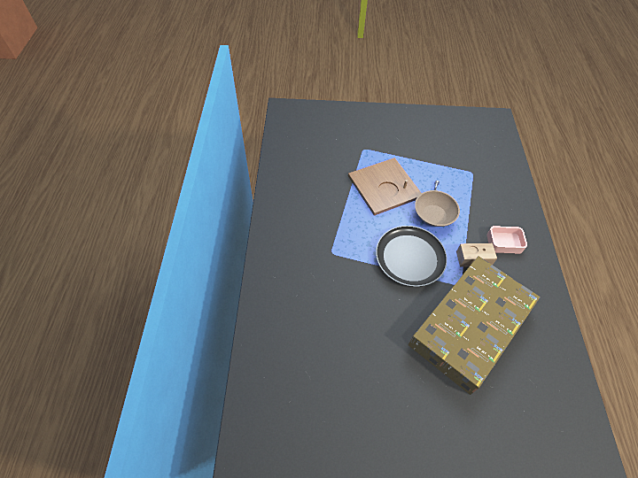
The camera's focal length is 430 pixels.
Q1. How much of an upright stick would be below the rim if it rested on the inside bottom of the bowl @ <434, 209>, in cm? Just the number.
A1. 2.6

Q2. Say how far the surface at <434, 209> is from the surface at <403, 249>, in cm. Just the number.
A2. 13.7

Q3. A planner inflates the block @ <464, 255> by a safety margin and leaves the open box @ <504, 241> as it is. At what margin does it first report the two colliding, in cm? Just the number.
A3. 0.9

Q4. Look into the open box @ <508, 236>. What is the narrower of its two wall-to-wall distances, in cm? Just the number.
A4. 4.8

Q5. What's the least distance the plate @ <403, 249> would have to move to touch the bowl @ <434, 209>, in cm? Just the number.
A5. 1.4

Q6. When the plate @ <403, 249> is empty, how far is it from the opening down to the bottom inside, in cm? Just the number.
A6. 1.2

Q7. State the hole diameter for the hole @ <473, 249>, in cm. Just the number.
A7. 1.9

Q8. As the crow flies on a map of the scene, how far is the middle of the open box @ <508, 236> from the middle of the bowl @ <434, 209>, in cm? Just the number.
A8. 16.1

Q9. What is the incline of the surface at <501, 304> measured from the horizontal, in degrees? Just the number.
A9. 0

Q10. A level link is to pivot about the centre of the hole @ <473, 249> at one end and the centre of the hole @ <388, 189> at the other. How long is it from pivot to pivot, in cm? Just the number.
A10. 23.5

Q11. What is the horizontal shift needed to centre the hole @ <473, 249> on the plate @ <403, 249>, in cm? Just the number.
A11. 12.6

